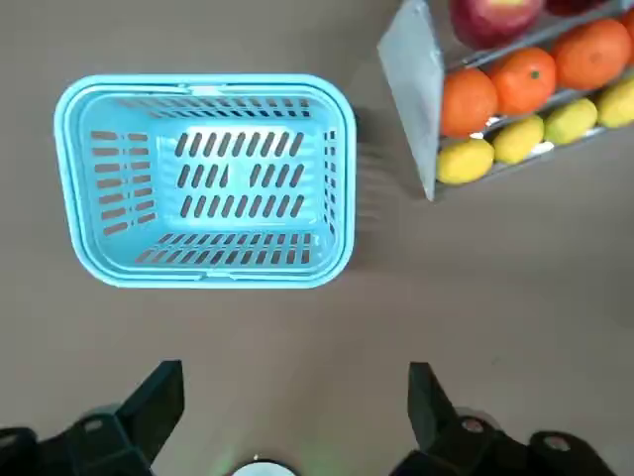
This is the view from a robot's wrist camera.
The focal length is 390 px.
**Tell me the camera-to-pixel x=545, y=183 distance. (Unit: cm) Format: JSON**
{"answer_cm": 59.6}

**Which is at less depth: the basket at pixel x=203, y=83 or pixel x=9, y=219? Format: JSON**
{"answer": "basket at pixel x=203, y=83"}

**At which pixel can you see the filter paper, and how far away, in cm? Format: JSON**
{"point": null, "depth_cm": null}

